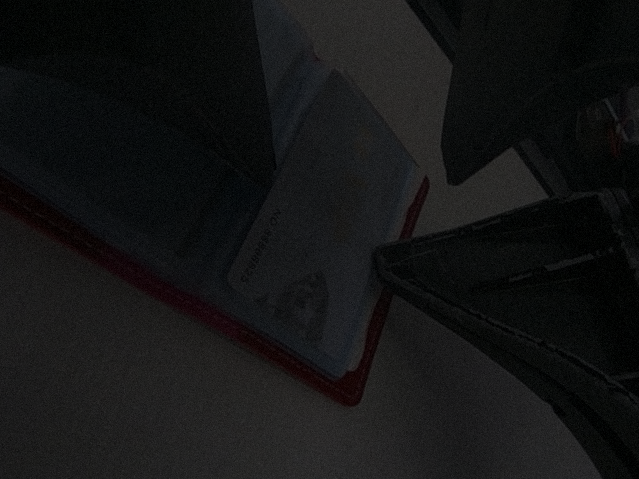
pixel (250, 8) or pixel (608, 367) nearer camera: Pixel (250, 8)
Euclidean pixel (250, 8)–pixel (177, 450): 11.5cm
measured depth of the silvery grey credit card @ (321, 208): 17.0cm
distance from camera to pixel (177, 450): 13.7cm
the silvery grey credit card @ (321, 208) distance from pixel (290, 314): 3.7cm
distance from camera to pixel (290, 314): 15.8cm
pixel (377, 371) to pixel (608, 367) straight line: 8.0cm
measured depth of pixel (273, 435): 15.8cm
